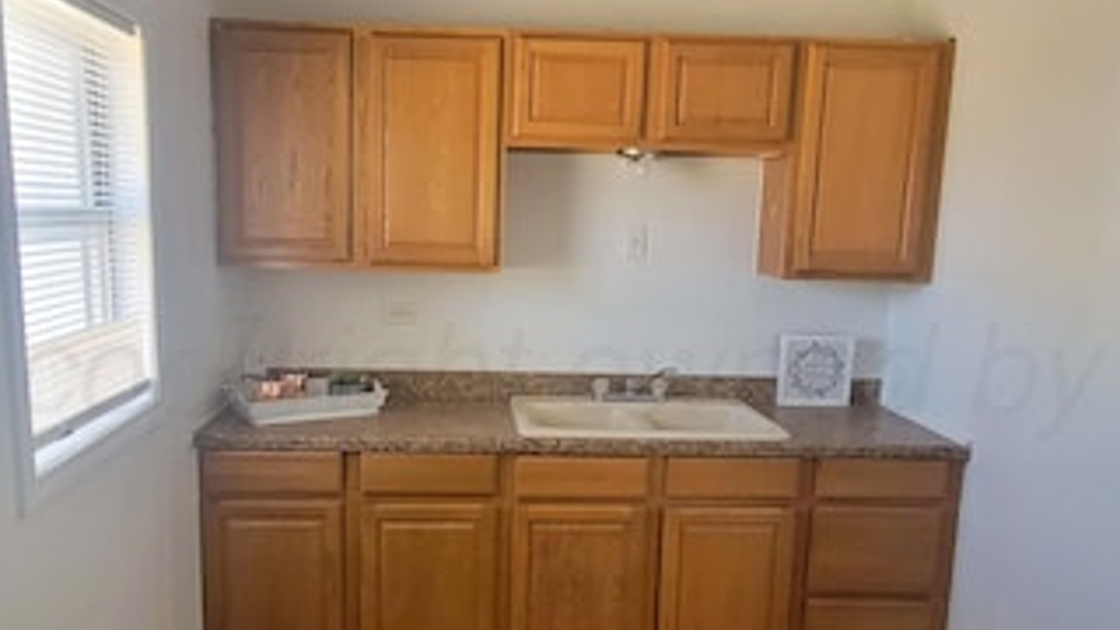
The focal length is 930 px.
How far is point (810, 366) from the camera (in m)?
3.326
